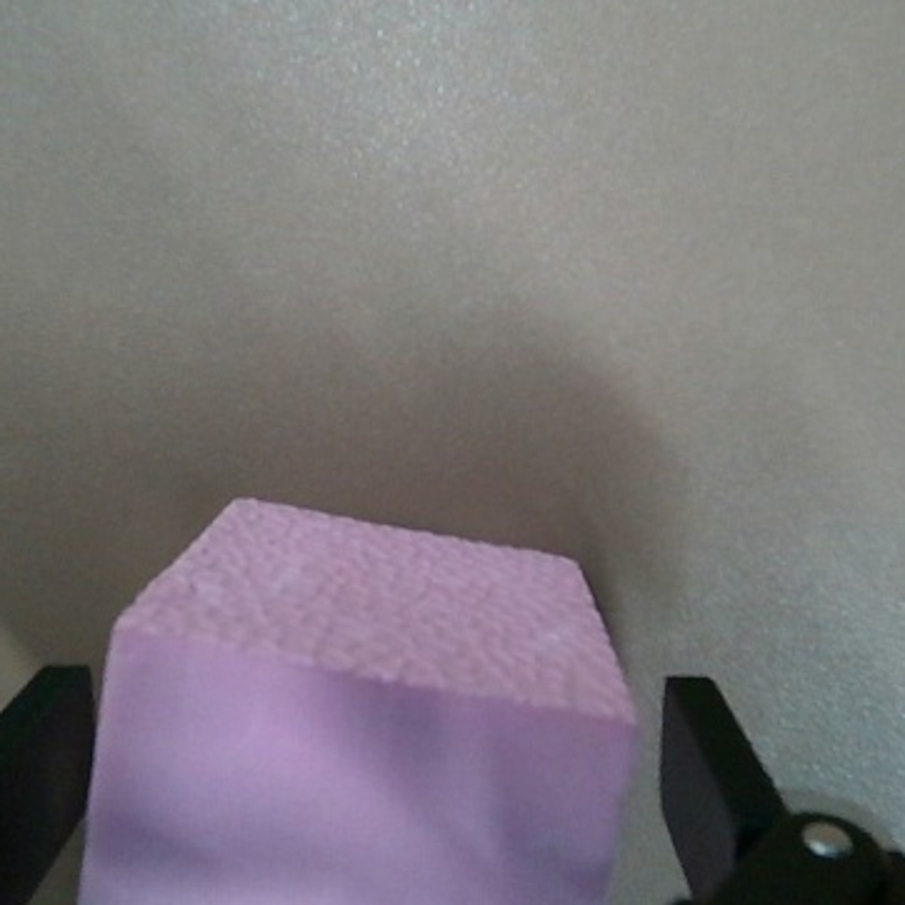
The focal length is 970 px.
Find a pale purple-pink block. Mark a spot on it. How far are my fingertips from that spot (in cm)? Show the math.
Where the fingertips would meet: pixel (379, 724), depth: about 16.4 cm
Pale purple-pink block: pixel (368, 723), depth: about 10.6 cm
Ahead = object depth - fingertip depth = 10.6 - 16.4 = -5.8 cm
Right of the fingertips: about 0.2 cm
Down from the fingertips: about -2.2 cm
Total distance = sqrt(ahead^2 + right^2 + down^2) = sqrt((-5.8)^2 + 0.2^2 + (-2.2)^2) = 6.2 cm
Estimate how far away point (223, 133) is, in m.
0.16
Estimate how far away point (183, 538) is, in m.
0.17
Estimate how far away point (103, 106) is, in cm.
15.9
